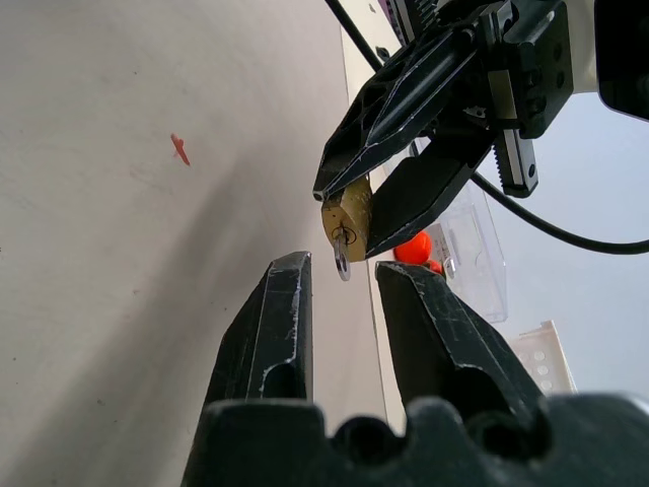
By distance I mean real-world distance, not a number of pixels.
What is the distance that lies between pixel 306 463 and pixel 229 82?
23.0 centimetres

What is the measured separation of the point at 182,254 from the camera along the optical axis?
16.6cm

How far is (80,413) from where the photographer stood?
0.367 ft

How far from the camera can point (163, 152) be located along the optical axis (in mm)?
174

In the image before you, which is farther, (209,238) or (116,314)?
(209,238)

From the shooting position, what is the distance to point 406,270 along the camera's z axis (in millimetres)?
90

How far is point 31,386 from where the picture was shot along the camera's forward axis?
104 millimetres

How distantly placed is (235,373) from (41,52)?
140 mm

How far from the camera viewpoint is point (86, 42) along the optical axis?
0.503ft

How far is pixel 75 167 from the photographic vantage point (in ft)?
0.444

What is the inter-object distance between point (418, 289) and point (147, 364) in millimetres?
103

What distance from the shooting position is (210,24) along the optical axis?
234 millimetres

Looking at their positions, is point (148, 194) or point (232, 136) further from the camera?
point (232, 136)

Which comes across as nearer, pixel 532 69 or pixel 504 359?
pixel 504 359

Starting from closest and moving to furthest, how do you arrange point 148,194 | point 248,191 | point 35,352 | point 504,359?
point 504,359 < point 35,352 < point 148,194 < point 248,191

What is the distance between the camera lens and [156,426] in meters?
0.130

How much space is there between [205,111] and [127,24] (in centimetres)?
5.0

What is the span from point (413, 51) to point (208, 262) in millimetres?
117

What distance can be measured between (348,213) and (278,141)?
0.168 m

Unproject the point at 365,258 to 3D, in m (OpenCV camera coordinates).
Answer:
(0.014, 0.005, 0.128)

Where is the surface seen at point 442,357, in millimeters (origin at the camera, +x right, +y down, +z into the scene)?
(20, 19, 64)

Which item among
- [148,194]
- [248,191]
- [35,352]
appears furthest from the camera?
[248,191]

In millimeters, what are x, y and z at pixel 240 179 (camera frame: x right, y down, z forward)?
(-43, -34, 219)
